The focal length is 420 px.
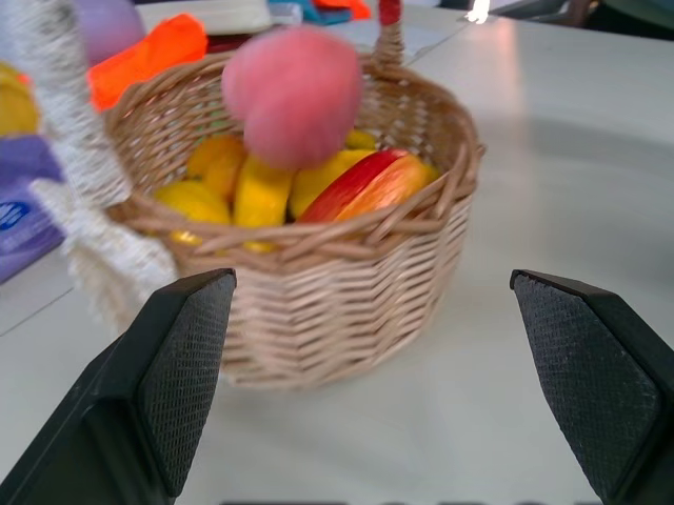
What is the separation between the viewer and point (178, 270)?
148 millimetres

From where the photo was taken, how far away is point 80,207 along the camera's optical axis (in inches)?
5.74

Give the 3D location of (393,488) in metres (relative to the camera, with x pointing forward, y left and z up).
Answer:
(0.171, -0.024, -0.098)

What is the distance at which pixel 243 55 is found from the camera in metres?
0.20

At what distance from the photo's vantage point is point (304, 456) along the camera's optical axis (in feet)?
0.60

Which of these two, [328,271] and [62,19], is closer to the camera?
[62,19]

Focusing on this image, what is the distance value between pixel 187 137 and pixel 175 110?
18 millimetres

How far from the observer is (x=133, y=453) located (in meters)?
0.06

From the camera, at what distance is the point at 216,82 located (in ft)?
0.89

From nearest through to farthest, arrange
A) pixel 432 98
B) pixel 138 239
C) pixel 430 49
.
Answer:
pixel 138 239, pixel 432 98, pixel 430 49

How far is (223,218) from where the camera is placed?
0.23 m

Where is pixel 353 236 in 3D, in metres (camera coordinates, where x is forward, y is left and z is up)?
(0.153, -0.006, 0.006)

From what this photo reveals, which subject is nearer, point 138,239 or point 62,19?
point 62,19

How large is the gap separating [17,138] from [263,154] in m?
0.20

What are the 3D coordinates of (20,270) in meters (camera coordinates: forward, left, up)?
(0.272, 0.209, -0.011)

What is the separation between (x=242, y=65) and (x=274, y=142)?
40mm

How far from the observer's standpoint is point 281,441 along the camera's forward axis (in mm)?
187

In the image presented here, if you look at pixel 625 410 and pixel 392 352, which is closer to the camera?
pixel 625 410

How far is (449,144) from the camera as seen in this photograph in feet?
0.73

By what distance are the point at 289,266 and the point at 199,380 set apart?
0.07 m

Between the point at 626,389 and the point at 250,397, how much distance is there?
17.2cm

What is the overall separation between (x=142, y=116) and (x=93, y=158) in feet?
0.37

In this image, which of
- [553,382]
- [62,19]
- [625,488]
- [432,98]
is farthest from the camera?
[432,98]
